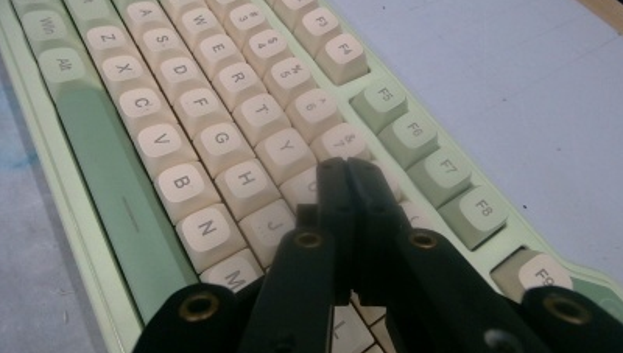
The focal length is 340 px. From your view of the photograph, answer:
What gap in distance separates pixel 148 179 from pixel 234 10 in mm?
86

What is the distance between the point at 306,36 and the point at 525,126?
0.139m

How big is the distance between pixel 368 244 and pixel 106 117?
106 mm

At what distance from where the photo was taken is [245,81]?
137 millimetres

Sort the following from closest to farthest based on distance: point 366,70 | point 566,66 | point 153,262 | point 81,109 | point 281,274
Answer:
1. point 281,274
2. point 153,262
3. point 81,109
4. point 366,70
5. point 566,66

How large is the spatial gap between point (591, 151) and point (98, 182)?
0.812ft

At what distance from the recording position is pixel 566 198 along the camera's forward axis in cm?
17.4

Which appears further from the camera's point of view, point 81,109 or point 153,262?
point 81,109

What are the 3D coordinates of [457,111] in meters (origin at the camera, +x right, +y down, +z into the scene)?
(0.084, -0.038, 0.192)

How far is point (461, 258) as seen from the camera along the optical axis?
0.215 feet

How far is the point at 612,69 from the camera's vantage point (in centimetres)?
23.5

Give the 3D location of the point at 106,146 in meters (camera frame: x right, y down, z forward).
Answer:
(-0.071, -0.010, 0.118)

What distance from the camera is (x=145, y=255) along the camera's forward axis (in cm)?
10.3

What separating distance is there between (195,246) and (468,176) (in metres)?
0.096

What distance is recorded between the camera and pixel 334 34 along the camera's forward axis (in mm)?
150

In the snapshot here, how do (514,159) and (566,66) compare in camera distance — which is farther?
(566,66)

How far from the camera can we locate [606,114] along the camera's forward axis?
8.32 inches

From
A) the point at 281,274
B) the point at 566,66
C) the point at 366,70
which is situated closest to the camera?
the point at 281,274

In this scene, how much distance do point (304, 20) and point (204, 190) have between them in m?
0.090

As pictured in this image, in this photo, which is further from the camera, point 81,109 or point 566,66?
point 566,66

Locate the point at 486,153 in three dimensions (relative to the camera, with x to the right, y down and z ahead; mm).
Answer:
(95, -13, 181)

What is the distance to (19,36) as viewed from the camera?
5.62 inches

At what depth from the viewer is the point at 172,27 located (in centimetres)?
15.1
